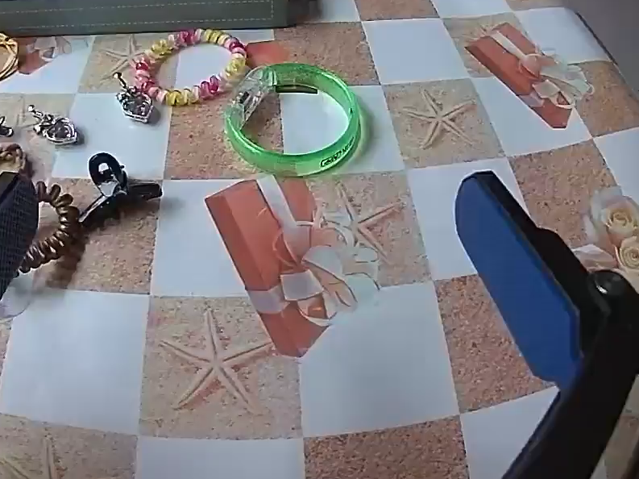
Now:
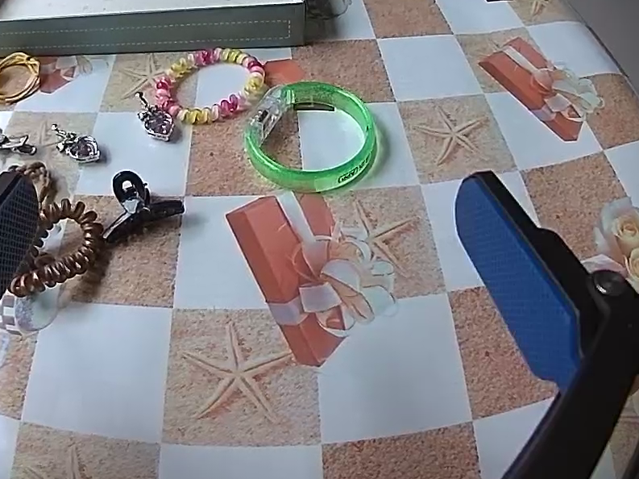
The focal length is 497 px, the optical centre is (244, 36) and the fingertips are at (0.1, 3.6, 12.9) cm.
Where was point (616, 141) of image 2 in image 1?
[606, 129]
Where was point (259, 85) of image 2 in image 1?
[240, 66]
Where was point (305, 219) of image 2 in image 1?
[287, 204]
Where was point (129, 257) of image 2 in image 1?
[105, 242]
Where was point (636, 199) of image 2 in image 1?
[627, 188]
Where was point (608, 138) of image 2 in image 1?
[598, 126]
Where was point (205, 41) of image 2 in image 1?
[186, 22]
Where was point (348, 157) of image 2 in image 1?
[331, 140]
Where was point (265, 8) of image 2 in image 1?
out of view
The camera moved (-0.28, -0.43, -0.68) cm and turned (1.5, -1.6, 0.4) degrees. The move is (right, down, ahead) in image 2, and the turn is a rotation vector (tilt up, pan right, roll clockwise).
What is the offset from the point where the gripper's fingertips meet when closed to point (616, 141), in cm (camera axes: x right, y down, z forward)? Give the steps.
Same point in image 1: (606, 129)
Lens distortion: too large to triangulate
Depth by eye ~ 24.5 cm
Right of the camera ~ 23.6 cm
Down from the camera ~ 6.7 cm
From the fingertips = (right, down, depth) - fingertips = (23.6, 6.7, 24.5) - (0.1, 3.6, 12.9) = (23.5, 3.1, 11.6) cm
If I closed now, would that point be between the fingertips? no
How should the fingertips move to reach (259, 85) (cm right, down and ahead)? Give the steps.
Same point in image 1: (240, 66)
Lens distortion: small
Without the rotation = (240, 66) rotated by (-1.5, 1.6, -0.4) degrees = (254, 79)
Shift in y = 79 - 85 = -6 px, too small to triangulate
Depth by eye ~ 31.4 cm
Right of the camera = (x - centre x) * depth / focal length = (259 - 244) * 31.4 / 497 = 0.9 cm
Down from the camera = (y - centre y) * depth / focal length = (85 - 36) * 31.4 / 497 = 3.1 cm
From the fingertips = (right, down, depth) - fingertips = (0.9, 3.1, 31.4) - (0.1, 3.6, 12.9) = (0.8, -0.5, 18.5) cm
If I closed now, would that point be between the fingertips? no
